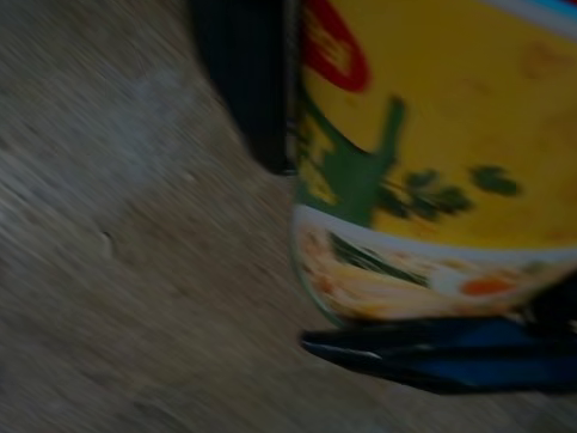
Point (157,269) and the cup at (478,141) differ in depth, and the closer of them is the cup at (478,141).
